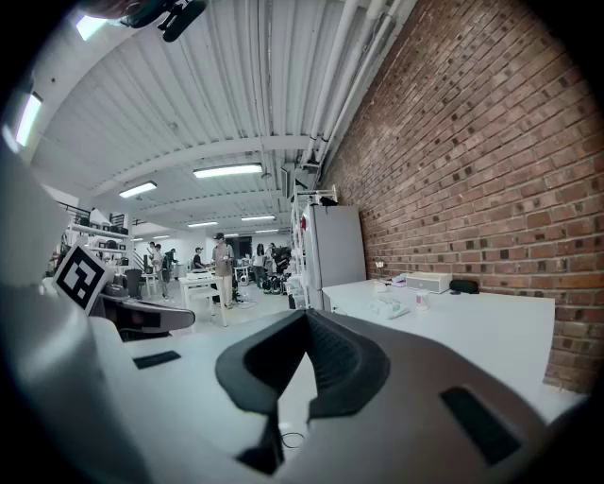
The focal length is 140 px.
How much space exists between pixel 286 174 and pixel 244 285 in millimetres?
3741

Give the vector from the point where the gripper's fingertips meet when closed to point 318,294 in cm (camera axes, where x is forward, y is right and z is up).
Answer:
(120.1, 12.7, -46.2)

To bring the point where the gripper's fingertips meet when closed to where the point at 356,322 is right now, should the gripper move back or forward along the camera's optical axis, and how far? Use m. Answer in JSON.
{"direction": "back", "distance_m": 0.024}

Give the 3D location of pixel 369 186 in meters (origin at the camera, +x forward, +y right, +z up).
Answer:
(1.316, 0.637, 0.538)

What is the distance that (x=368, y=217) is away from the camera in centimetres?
139.5

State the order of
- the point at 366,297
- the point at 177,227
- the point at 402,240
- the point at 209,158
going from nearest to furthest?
1. the point at 366,297
2. the point at 402,240
3. the point at 209,158
4. the point at 177,227

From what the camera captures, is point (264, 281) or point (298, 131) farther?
point (264, 281)

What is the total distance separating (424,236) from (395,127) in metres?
0.852

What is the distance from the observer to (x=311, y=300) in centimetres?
158.2

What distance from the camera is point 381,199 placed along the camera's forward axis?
1161 millimetres

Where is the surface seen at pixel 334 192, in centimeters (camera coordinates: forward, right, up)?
(200.9, 41.8, 70.2)

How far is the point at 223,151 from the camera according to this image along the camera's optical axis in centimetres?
189.1

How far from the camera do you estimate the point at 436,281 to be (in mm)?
566

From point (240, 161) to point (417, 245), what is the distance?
3.040 meters

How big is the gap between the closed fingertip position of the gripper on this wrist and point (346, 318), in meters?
0.039

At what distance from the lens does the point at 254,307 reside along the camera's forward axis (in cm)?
272.1

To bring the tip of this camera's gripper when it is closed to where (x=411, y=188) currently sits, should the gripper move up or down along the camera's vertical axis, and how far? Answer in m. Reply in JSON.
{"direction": "up", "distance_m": 0.412}

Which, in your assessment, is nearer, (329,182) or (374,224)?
(374,224)

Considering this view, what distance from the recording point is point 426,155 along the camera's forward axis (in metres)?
0.652

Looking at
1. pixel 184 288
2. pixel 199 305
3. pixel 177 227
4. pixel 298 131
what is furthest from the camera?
pixel 177 227

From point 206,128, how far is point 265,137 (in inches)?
36.92

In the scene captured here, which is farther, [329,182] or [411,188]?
[329,182]

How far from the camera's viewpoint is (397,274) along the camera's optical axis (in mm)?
1024

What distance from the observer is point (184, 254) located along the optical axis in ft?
11.736

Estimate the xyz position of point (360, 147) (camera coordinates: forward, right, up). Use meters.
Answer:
(1.342, 0.599, 1.006)

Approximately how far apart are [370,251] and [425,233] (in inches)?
26.56

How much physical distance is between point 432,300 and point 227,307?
3265 mm
